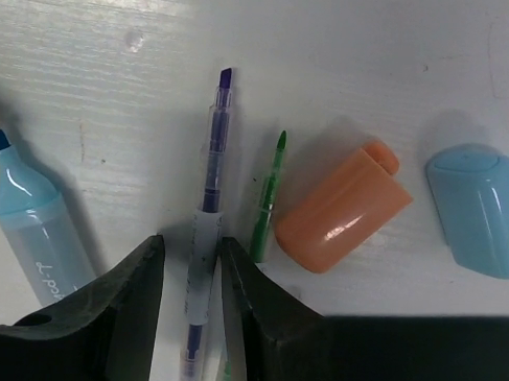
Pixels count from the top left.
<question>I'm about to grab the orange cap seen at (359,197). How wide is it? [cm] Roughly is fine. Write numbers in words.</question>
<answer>Two centimetres</answer>
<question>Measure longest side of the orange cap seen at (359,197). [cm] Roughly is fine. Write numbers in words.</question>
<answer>Four centimetres</answer>
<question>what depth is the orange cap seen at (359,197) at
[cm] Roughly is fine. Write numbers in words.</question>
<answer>Twelve centimetres</answer>
